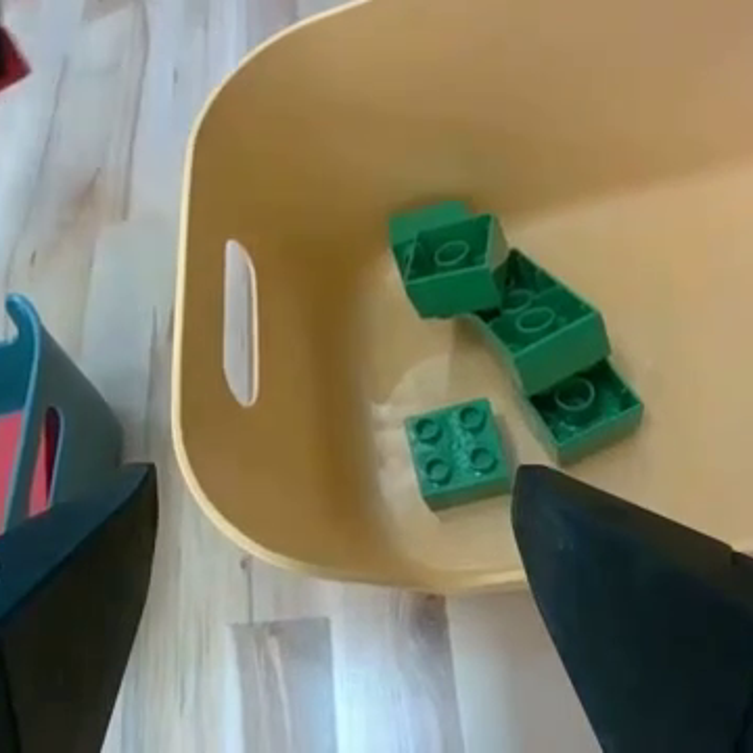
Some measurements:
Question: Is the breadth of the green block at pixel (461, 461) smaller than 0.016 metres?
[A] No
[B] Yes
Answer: [A]

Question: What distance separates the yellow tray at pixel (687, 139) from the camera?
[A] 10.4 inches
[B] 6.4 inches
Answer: [A]

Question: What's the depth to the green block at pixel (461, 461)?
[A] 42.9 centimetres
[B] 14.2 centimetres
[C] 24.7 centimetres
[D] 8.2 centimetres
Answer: [C]

